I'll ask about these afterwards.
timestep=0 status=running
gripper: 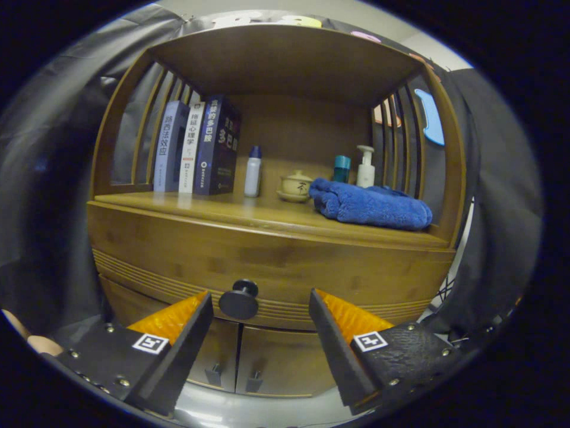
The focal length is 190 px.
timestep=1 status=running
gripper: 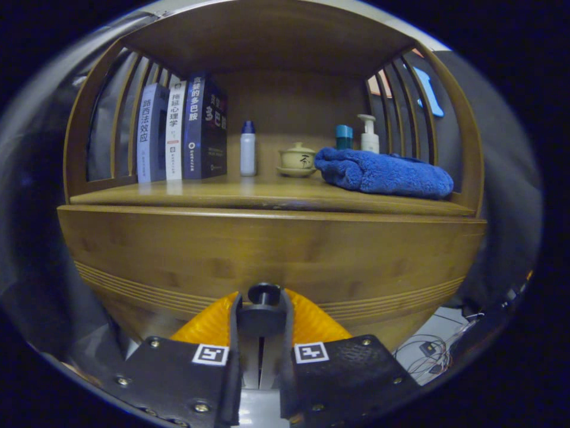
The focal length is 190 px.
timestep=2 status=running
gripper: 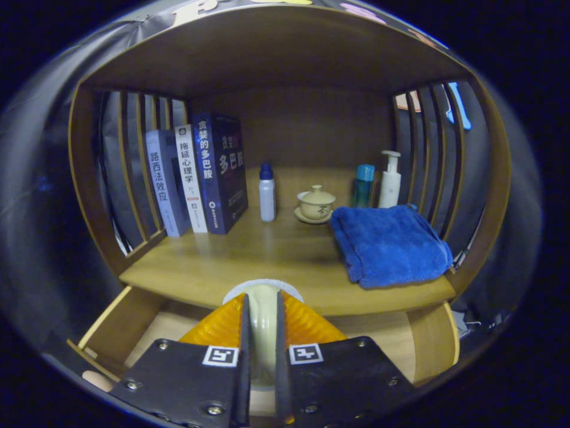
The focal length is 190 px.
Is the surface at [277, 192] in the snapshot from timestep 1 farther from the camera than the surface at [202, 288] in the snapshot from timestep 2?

No.

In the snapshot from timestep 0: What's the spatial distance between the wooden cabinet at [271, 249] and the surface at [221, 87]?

Roughly 57 cm.

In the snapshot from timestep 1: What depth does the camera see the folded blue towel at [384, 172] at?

Roughly 19 cm.

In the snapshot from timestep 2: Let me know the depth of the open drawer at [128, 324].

Roughly 19 cm.

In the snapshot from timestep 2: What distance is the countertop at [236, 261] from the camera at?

Roughly 29 cm.

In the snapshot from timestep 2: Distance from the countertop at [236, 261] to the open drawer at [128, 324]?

Roughly 24 cm.

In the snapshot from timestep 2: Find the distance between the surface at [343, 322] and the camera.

Roughly 29 cm.

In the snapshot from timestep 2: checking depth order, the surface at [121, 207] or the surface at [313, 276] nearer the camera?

The surface at [313, 276].

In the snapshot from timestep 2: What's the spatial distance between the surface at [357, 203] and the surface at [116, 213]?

Roughly 74 cm.

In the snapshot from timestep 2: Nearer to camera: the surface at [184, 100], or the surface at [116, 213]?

The surface at [184, 100].

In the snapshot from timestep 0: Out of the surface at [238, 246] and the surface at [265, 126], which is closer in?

The surface at [238, 246].

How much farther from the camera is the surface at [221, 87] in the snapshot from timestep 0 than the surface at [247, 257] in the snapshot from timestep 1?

30 cm.

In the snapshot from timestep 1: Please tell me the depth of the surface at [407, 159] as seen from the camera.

Roughly 28 cm.

